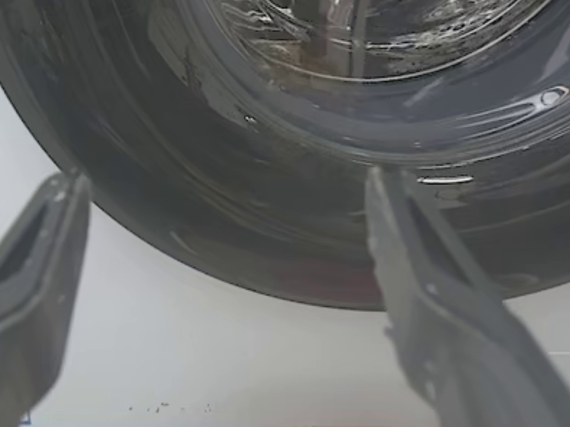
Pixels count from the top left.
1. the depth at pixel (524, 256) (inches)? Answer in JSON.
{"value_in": 19}
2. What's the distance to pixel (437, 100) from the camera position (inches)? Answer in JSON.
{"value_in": 19}
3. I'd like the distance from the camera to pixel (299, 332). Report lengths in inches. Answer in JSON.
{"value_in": 22}
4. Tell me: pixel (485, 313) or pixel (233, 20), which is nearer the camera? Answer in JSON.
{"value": "pixel (485, 313)"}
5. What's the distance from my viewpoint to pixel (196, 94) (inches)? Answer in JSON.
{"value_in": 16}
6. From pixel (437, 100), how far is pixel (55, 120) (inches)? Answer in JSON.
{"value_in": 10}
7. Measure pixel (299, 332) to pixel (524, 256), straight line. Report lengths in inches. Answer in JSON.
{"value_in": 7}
